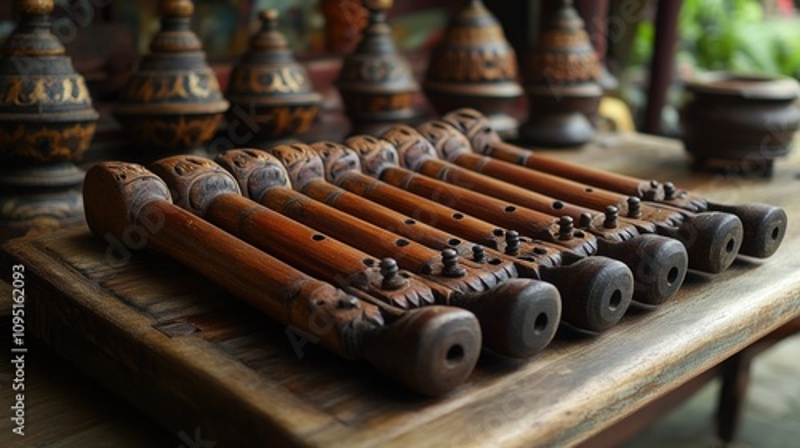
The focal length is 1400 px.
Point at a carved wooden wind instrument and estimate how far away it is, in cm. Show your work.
Pixel: (282, 287)
Edge pixels: (87, 184), (468, 373)
Size in pixels = √((468 - 87)² + (373 - 184)²) = 425 px
Actual size ≈ 31.2 cm
Depth = focal length · actual size / size in pixels = 1400 · 31.2 / 425 = 102.8 cm
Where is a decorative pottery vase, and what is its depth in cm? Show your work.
Pixel: (271, 88)
Edge pixels: (264, 10), (276, 138)
Size in pixels = √((276 - 264)² + (138 - 10)²) = 129 px
Actual size ≈ 13.9 cm
Depth = focal length · actual size / size in pixels = 1400 · 13.9 / 129 = 150.9 cm
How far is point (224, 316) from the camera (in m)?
1.09
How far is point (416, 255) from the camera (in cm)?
109.6
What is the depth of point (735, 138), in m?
1.56
